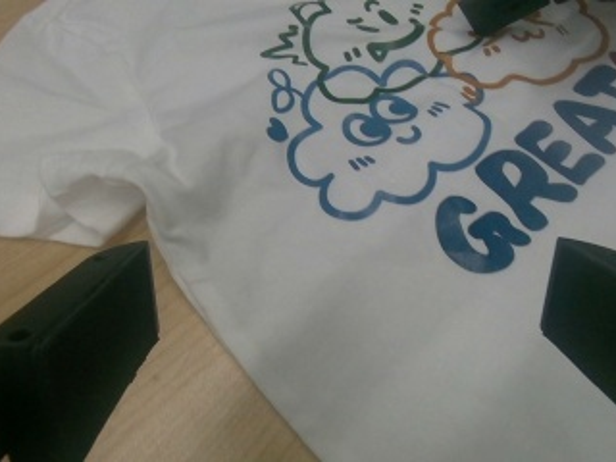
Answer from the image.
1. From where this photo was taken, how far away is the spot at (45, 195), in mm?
191
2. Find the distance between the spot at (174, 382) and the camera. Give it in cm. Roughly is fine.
15
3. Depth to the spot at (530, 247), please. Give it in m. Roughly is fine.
0.18
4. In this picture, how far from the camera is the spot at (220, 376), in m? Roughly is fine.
0.15
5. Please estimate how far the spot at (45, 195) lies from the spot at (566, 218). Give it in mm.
238
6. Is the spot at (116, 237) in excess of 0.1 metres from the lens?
Yep
